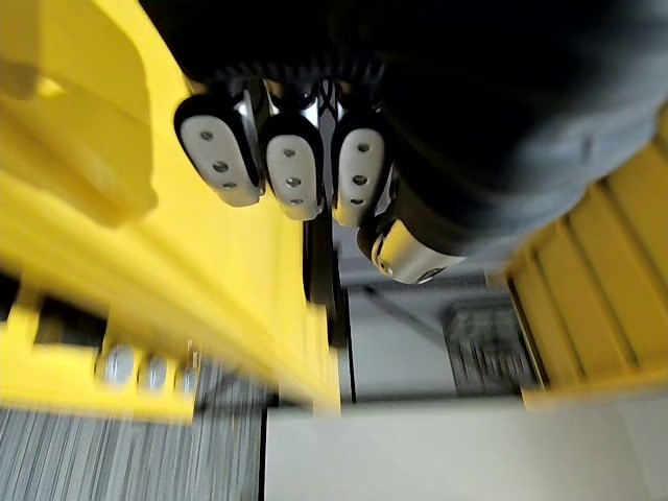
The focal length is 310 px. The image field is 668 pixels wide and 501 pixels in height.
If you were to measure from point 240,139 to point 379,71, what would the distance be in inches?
1.60

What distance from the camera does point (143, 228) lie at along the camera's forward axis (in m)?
0.14

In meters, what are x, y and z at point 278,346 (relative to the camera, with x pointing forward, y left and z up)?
(0.318, 0.066, -0.089)

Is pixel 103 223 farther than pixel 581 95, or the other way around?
pixel 103 223

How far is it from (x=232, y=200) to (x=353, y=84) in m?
0.06

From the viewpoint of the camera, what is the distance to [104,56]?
12.3 cm

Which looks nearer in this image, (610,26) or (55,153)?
(610,26)

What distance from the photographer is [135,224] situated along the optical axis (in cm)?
13.0

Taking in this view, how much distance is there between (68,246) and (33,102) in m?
0.06

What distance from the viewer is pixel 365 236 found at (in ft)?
0.36

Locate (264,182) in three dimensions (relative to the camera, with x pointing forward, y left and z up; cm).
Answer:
(10.9, 2.8, 2.7)

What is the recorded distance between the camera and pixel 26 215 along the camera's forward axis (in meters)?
0.11

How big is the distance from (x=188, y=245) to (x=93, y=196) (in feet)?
0.18

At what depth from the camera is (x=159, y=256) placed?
0.15 metres

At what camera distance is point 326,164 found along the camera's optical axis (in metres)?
0.11

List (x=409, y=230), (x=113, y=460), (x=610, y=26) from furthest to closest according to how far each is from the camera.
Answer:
(x=113, y=460), (x=409, y=230), (x=610, y=26)

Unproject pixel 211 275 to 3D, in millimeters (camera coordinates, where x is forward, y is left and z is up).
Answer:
(190, 80, -10)

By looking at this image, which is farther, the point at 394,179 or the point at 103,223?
the point at 103,223

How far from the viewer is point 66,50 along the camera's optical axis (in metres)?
0.11

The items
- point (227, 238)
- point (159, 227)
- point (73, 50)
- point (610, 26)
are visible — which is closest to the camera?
point (610, 26)

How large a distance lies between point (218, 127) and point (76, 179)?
2.62 inches

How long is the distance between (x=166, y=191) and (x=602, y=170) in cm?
16.7

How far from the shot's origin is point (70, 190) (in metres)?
0.11
